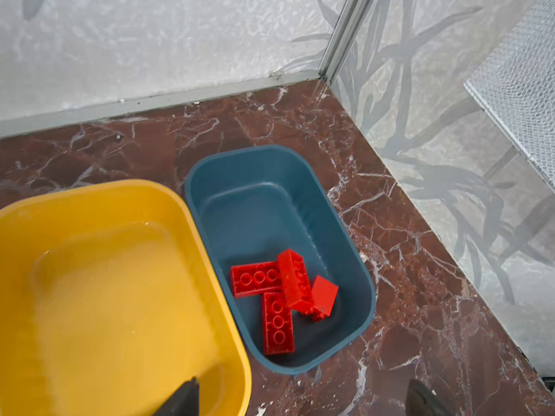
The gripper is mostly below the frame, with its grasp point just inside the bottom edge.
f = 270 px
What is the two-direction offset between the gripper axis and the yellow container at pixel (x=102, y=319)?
left 0.196 m, then down 0.098 m
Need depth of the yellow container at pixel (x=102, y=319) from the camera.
0.271 m
